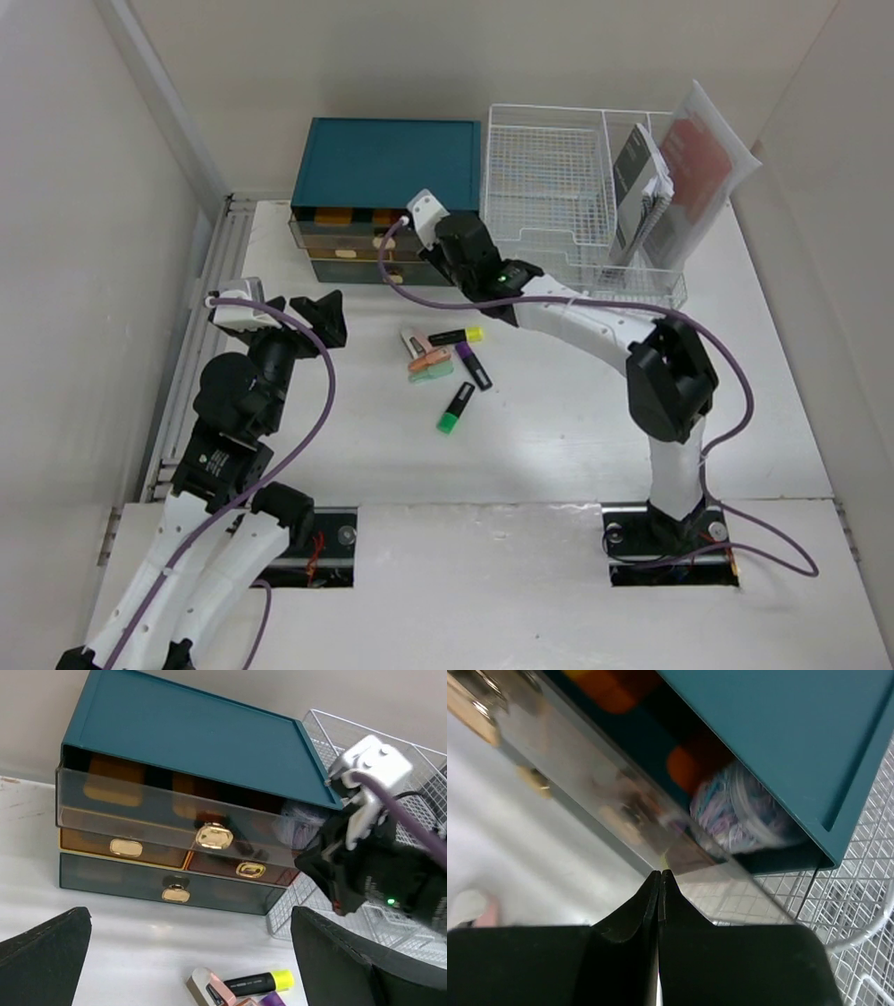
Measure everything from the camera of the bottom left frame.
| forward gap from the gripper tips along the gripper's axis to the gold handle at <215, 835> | 215 millimetres |
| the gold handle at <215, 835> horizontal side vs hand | right |
